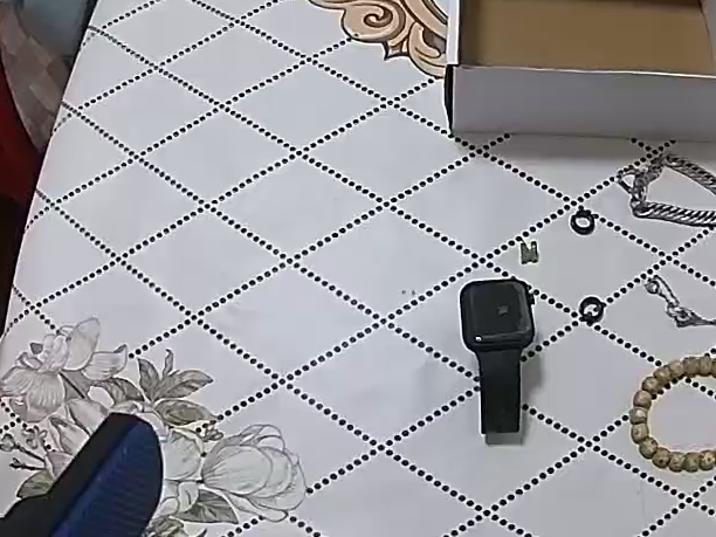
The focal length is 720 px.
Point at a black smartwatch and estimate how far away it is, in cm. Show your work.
Location: (494, 309)
Endpoints: (493, 280), (507, 434)
Size in pixels = √((507 - 493)² + (434 - 280)²) = 155 px
True size ≈ 7.6 cm
Depth = focal length · true size / size in pixels = 720 · 7.6 / 155 = 35.3 cm
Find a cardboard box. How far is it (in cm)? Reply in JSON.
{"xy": [578, 23], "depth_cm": 46.2}
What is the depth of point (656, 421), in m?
0.36
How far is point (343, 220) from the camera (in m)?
0.41
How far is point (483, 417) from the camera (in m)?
0.34
